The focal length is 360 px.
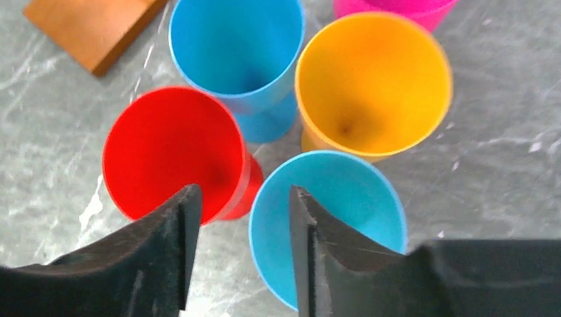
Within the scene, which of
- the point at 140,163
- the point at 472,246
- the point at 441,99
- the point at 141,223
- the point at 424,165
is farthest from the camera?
the point at 424,165

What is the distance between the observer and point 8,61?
0.40 meters

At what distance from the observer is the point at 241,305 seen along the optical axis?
343 mm

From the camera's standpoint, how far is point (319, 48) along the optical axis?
0.21 meters

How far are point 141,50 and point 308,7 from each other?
189 mm

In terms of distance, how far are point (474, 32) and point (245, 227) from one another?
0.30 m

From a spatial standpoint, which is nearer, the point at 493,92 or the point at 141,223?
the point at 141,223

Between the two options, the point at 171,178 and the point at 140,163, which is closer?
the point at 140,163

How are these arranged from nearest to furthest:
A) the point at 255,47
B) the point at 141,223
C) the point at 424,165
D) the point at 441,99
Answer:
the point at 141,223 < the point at 441,99 < the point at 255,47 < the point at 424,165

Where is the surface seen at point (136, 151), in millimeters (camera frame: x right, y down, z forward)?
(-91, -5, 221)

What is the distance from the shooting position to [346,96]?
0.28 meters

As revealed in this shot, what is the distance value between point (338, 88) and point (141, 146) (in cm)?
14.5

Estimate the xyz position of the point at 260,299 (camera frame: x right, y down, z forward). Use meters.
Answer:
(-0.020, 0.133, 0.343)

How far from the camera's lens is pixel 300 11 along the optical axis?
21.0 cm

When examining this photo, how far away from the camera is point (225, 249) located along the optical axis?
0.35 m

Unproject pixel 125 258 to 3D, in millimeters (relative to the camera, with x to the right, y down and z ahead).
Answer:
(-33, 21, 75)

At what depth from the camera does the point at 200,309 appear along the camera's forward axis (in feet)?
1.13

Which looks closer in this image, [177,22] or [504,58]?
[177,22]

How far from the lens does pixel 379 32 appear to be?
21.6cm

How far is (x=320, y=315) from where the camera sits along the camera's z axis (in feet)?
0.30

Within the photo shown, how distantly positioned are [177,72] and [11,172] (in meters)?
0.21

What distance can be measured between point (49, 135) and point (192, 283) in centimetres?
22.6

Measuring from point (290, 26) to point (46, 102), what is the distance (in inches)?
12.11
